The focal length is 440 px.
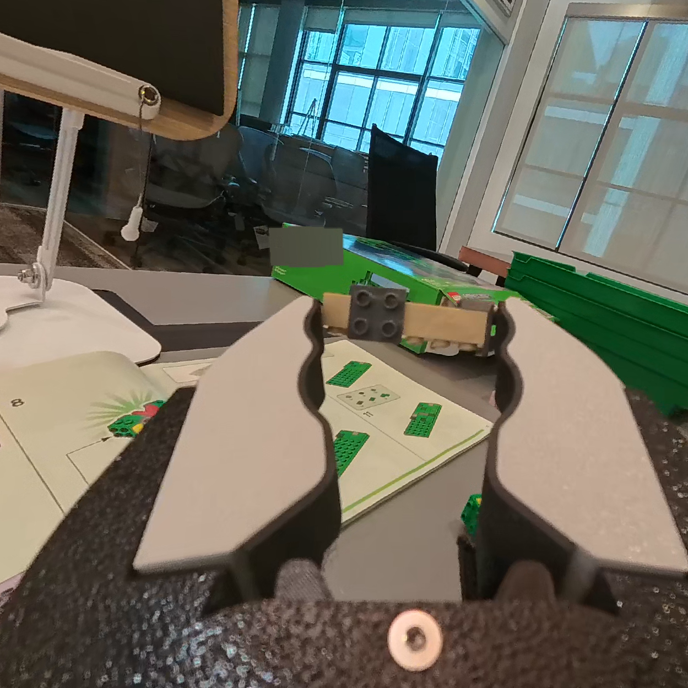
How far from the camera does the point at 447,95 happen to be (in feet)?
14.857

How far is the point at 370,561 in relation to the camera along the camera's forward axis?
0.204 metres

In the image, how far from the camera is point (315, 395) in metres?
0.104

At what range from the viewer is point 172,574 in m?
0.065

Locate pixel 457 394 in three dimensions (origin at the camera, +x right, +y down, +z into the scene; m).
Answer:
(0.111, 0.047, 0.404)

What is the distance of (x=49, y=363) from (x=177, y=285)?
23.4 centimetres

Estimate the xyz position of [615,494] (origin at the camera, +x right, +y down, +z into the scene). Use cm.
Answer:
(4.4, 2.4, 6.5)

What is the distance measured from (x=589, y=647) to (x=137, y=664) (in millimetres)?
51

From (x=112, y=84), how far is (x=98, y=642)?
0.308 metres

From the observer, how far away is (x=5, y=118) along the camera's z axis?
10.169 ft

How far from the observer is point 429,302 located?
1.511ft

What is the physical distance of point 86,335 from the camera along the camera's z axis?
33.6 centimetres

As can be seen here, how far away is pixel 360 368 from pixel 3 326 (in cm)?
24.5

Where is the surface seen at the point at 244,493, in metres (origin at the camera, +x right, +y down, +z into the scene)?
(-0.014, 0.023, 0.074)

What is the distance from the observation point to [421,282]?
465 mm

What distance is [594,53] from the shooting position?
11.868 feet
